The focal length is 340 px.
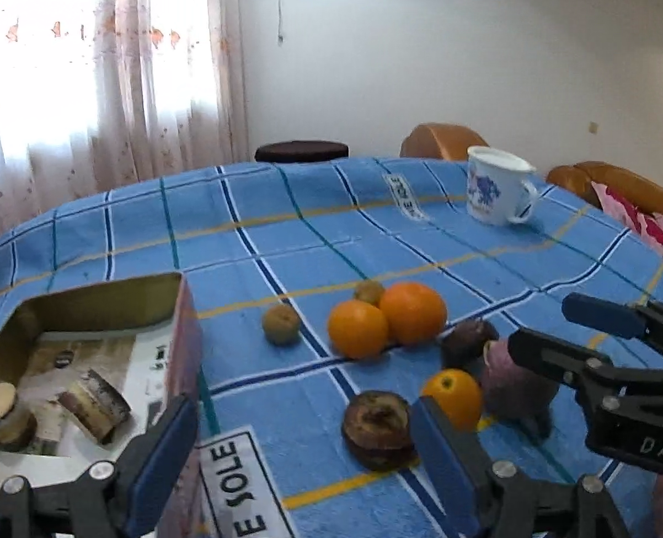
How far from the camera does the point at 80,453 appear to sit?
12.3 cm

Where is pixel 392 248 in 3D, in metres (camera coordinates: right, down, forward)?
(0.063, -0.021, 0.345)

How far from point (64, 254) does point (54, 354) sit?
0.187 meters

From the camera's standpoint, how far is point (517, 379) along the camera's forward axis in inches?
5.71

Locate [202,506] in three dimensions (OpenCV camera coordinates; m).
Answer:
(-0.057, 0.105, 0.115)

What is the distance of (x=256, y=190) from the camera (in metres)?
0.404

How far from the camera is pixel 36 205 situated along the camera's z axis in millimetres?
781

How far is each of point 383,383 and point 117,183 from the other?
4.555ft

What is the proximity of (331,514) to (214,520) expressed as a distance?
0.052 meters

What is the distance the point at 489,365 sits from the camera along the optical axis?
0.531 ft

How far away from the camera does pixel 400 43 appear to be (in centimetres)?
202.6

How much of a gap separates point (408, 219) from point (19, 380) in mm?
446

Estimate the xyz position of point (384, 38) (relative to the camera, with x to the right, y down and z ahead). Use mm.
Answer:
(414, -1693, 2020)

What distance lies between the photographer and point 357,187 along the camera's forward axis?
17.35 inches

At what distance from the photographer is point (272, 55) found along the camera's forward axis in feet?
7.026

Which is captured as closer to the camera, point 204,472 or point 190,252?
point 204,472

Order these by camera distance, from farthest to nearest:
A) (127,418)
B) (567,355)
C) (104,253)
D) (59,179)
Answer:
(59,179), (104,253), (127,418), (567,355)

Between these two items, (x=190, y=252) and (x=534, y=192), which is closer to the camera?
(x=190, y=252)

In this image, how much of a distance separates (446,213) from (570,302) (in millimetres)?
307

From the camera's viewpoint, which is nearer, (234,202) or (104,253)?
(104,253)

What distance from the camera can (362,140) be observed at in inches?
94.76

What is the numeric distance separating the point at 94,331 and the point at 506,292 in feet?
1.133

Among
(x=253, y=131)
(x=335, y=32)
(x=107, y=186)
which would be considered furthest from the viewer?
(x=253, y=131)
